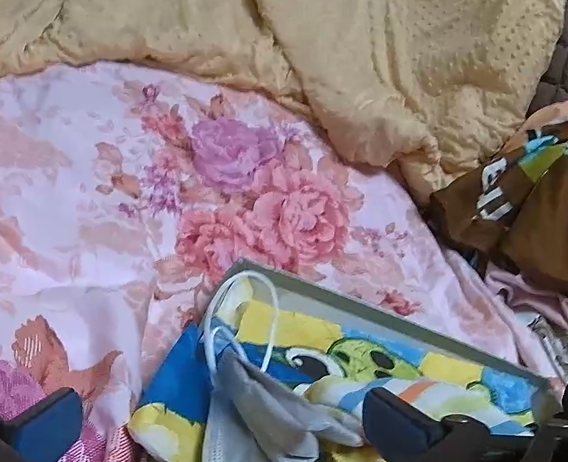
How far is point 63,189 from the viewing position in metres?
0.388

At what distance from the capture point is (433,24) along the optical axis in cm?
83.3

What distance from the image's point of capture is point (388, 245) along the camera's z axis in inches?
23.13

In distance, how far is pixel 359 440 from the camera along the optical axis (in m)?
0.215

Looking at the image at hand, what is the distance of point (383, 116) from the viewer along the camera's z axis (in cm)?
62.2

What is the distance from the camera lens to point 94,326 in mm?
252

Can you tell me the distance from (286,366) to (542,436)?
269 millimetres

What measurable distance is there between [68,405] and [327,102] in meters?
0.586

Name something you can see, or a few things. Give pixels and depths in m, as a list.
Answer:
- shallow grey box [394,323]: 0.418 m
- bright cartoon cloth [348,350]: 0.393 m
- grey face mask [268,412]: 0.214 m

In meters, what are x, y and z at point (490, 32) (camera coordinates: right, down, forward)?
(0.371, -0.355, 0.715)

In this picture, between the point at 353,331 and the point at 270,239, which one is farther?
the point at 270,239

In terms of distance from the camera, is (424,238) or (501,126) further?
(501,126)

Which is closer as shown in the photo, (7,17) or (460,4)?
(7,17)

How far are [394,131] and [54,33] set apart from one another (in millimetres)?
477

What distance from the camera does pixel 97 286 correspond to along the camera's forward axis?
0.923 ft

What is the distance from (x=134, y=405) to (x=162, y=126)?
39.0cm

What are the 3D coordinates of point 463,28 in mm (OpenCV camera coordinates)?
(345, -383, 772)

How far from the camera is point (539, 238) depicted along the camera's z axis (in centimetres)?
56.0
